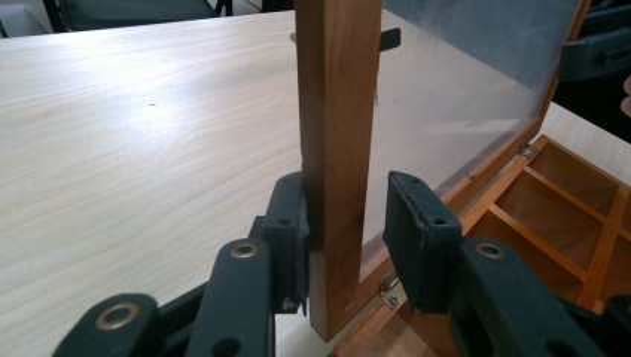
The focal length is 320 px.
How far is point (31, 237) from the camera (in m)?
0.167
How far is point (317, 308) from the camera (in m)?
0.107
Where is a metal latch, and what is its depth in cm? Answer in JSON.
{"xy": [393, 295], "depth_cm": 12.8}
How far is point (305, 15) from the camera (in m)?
0.064
